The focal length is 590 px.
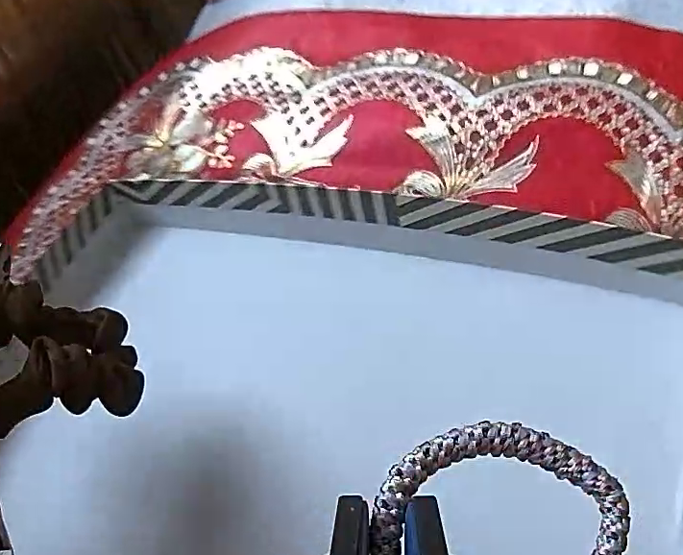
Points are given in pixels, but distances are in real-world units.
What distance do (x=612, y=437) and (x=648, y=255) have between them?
0.075m

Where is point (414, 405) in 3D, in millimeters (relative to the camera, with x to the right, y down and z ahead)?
(28, 49, 223)

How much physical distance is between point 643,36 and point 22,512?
15.97 inches

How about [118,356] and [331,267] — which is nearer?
[118,356]

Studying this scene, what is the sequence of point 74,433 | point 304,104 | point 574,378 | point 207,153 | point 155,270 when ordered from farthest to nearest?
point 207,153 → point 304,104 → point 155,270 → point 74,433 → point 574,378

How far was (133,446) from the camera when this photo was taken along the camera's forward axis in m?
0.243

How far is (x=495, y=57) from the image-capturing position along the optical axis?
32.0 centimetres

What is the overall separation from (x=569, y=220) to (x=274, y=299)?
0.451 ft

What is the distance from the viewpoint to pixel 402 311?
254mm

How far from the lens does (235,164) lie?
370mm

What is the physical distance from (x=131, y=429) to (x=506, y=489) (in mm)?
164

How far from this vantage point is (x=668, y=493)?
17.3 centimetres

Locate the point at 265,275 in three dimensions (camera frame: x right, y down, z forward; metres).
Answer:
(-0.037, -0.001, 0.290)

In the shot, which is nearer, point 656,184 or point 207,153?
point 656,184

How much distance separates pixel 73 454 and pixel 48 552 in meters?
0.049

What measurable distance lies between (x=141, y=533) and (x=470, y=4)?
0.350 meters

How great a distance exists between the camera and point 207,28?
458mm

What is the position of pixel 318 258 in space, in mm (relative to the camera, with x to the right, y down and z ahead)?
(-11, -9, 287)

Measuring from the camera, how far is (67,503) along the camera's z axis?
23.1 centimetres

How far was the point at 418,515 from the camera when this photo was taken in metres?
0.104

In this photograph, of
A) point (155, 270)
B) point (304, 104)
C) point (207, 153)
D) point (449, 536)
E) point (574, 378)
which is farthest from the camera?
point (207, 153)

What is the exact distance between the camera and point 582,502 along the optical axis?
0.591ft
